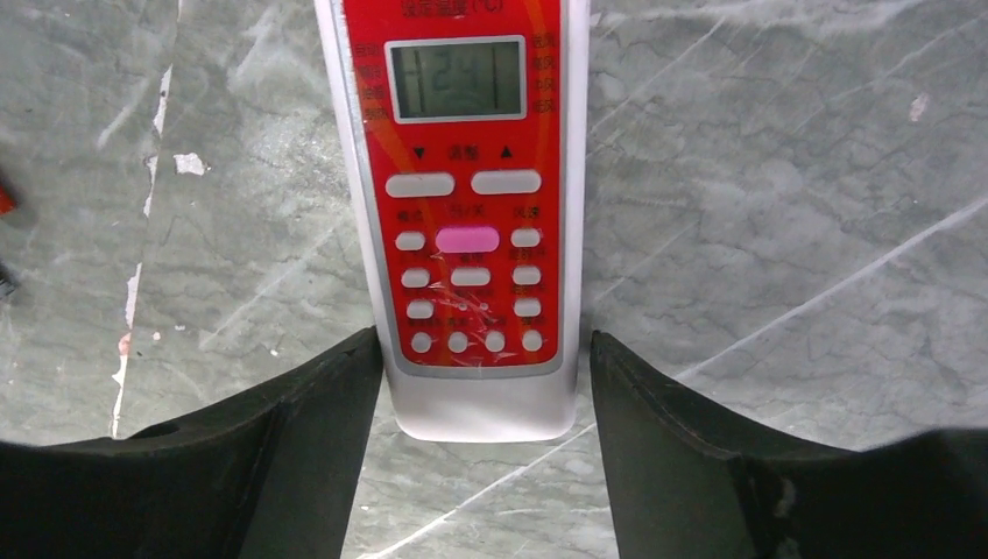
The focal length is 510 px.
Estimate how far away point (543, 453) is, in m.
0.17
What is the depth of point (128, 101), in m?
0.12
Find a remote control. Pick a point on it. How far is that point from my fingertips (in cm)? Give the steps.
Where the fingertips would meet: at (483, 340), depth ~ 14.9 cm
Remote control: at (458, 72), depth ~ 10.1 cm
Forward = object depth - fingertip depth = 10.1 - 14.9 = -4.8 cm
Right of the fingertips ~ -0.3 cm
Down from the fingertips ~ -6.0 cm
Straight-line distance = sqrt(forward**2 + right**2 + down**2) = sqrt((-4.8)**2 + (-0.3)**2 + (-6.0)**2) = 7.7 cm
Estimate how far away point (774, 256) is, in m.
0.14
